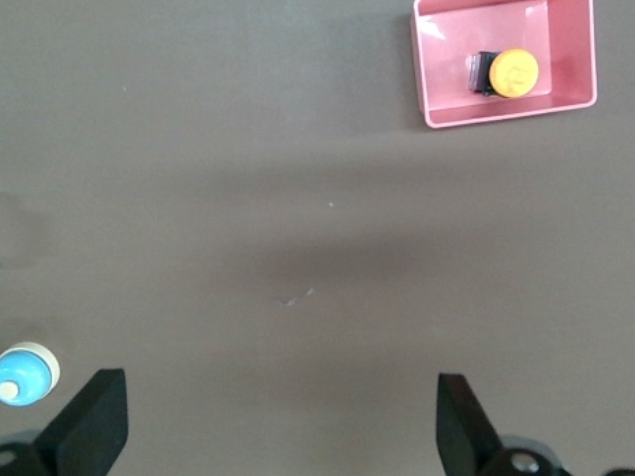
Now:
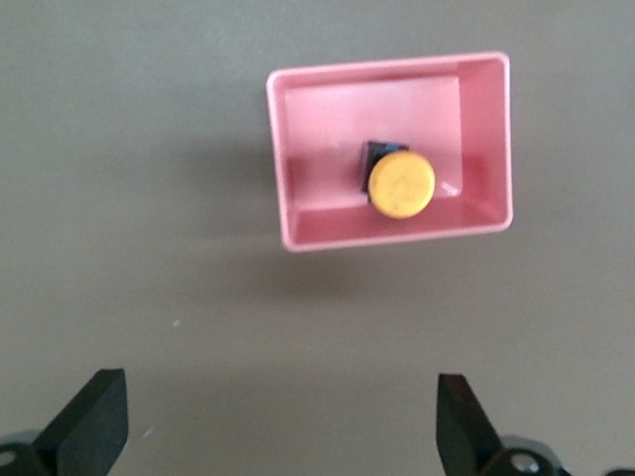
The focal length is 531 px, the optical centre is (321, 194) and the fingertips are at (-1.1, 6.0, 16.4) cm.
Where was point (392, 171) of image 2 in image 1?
[507, 62]
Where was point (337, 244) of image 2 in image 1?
[467, 121]
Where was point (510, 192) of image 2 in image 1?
[594, 79]
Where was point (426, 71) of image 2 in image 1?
out of view
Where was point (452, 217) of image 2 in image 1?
[547, 105]
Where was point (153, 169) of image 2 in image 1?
[314, 85]
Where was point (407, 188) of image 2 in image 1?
[518, 75]
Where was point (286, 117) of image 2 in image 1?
[423, 33]
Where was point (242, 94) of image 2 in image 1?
[380, 23]
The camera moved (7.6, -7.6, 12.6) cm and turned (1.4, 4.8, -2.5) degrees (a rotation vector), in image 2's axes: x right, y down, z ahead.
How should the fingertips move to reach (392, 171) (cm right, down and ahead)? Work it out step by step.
Match in image 1: (507, 62)
Lens distortion: small
Corrected for the turn = (507, 62) rotated by (-1.4, -4.8, 2.5) degrees = (463, 86)
Disparity in y = 86 − 171 = -85 px
Pixels from centre = 86 − 194 = -108 px
Depth = (focal length × move down − pixels from centre × move ahead) / disparity = (531 × (-7.6) − (-108) × 12.6) / (-85) = (-4035.6 − (-1360.8)) / (-85) = -2674.8 / (-85) = 31.5 cm
Right of the camera = (x − centre x) × depth / focal length = (392 − 321) × 31.5 / 531 = 4.2 cm
Down from the camera = (y − centre y) × depth / focal length = (171 − 194) × 31.5 / 531 = -1.4 cm
From the fingertips = (right, down, depth) − fingertips = (4.2, -1.4, 31.5) − (-1.1, 6.0, 16.4) = (5.3, -7.4, 15.1) cm
Would closing now pinch that exact spot? no
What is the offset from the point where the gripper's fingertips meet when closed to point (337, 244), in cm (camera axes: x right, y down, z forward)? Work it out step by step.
Match in image 1: (467, 121)
Lens distortion: small
Corrected for the turn = (467, 121) rotated by (-1.4, -4.8, 2.5) degrees = (422, 141)
Disparity in y = 141 − 244 = -103 px
Pixels from centre = 141 − 194 = -53 px
Depth = (focal length × move down − pixels from centre × move ahead) / disparity = (531 × (-7.6) − (-53) × 12.6) / (-103) = (-4035.6 − (-667.8)) / (-103) = -3367.8 / (-103) = 32.7 cm
Right of the camera = (x − centre x) × depth / focal length = (337 − 321) × 32.7 / 531 = 1.0 cm
Down from the camera = (y − centre y) × depth / focal length = (244 − 194) × 32.7 / 531 = 3.1 cm
From the fingertips = (right, down, depth) − fingertips = (1.0, 3.1, 32.7) − (-1.1, 6.0, 16.4) = (2.1, -2.9, 16.3) cm
Would closing now pinch that exact spot? no
